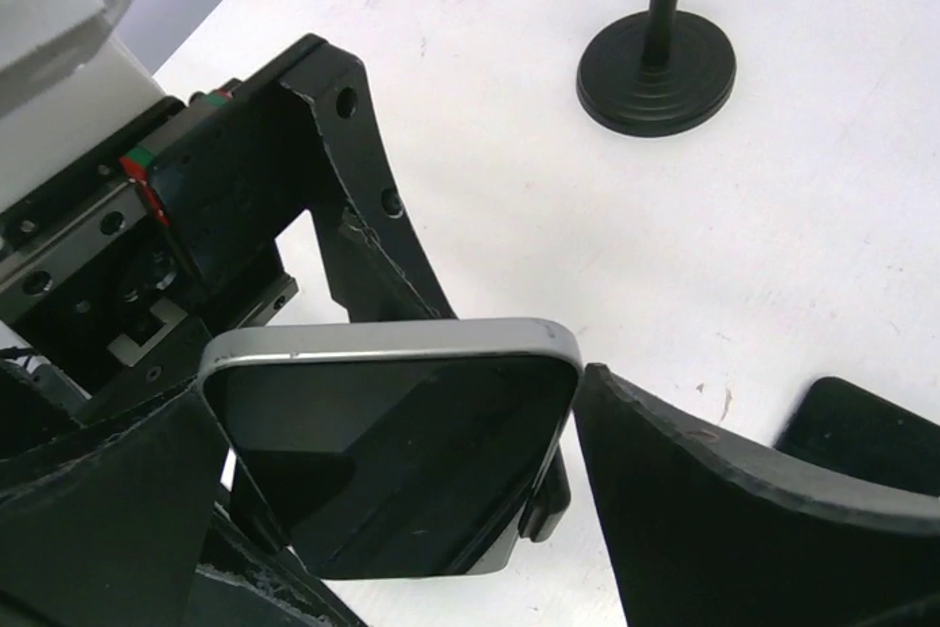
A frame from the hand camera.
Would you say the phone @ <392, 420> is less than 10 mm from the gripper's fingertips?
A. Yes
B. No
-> B
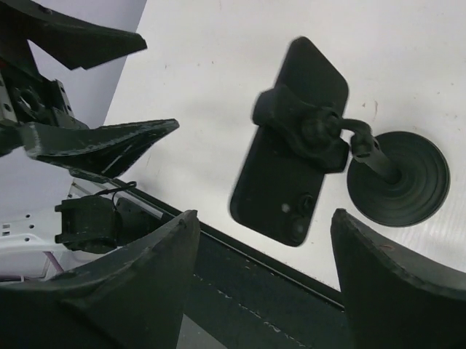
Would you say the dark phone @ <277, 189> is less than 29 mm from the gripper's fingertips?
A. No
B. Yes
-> A
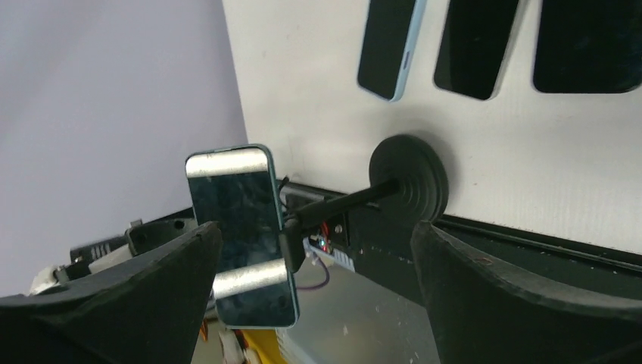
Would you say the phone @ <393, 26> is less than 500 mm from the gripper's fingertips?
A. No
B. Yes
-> B
